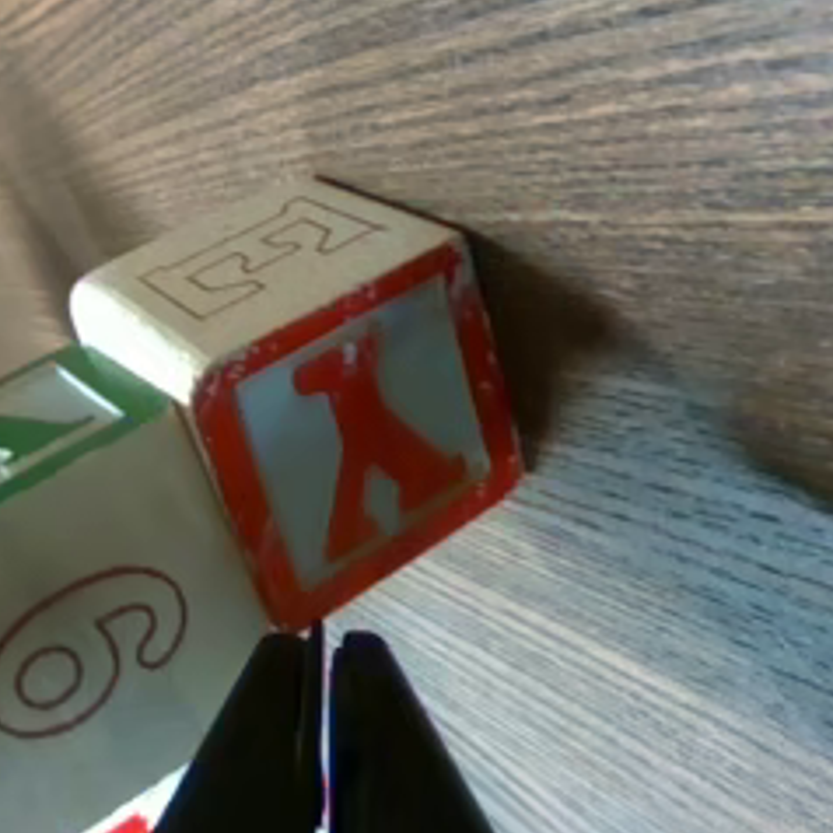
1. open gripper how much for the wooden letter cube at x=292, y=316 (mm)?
29 mm
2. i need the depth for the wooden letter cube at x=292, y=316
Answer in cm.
9.7 cm
